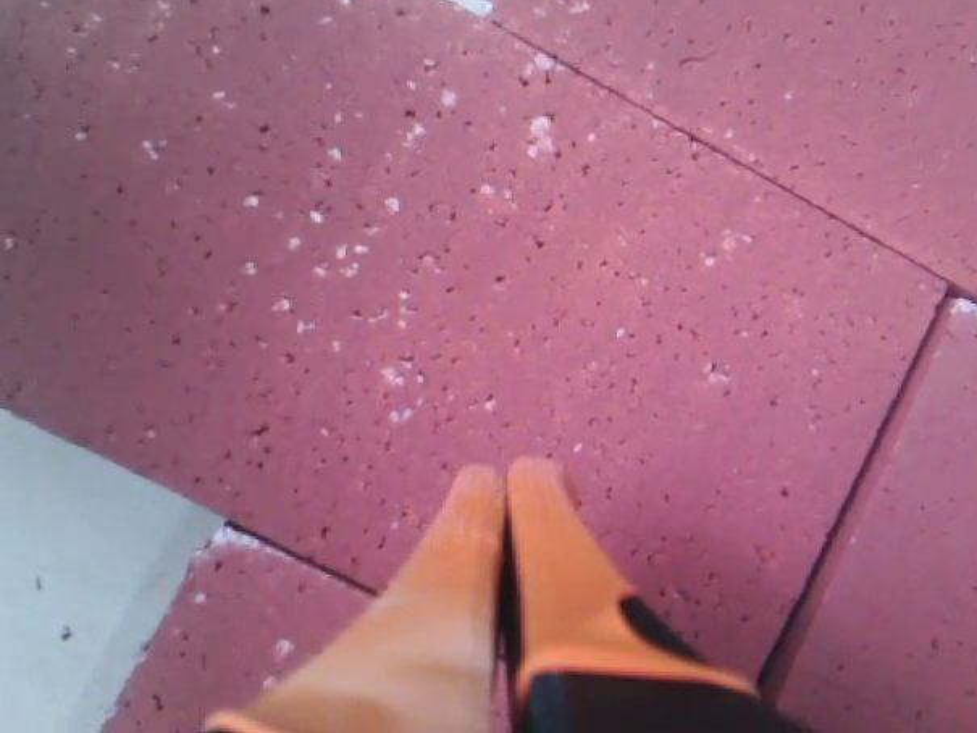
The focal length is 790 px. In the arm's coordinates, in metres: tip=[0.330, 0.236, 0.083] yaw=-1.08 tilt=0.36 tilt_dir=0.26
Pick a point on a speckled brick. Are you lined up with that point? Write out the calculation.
Speckled brick: pixel (921, 635)
Going straight down, the gripper lands at: (487, 460)
Error right in the picture ~ 0.098 m
Error up in the picture ~ -0.039 m
Picture right, in the arm's axes = (cos(yaw), sin(yaw)) = (cos(-1.08), sin(-1.08)) = (0.471, -0.882)
Picture up, in the arm's axes = (-sin(yaw), cos(yaw)) = (0.882, 0.471)
Move = error right * picture right + error up * picture up = 0.098 * (0.471, -0.882) + (-0.039) * (0.882, 0.471) = (0.012, -0.105) m
Goal = tip + move = (0.330, 0.236) + (0.012, -0.105) = (0.342, 0.131) m
Distance to move = sqrt(0.012**2 + (-0.105)**2) = 0.106 m
Lined up (within 0.02 m)? 0.106 >= 0.02, so no
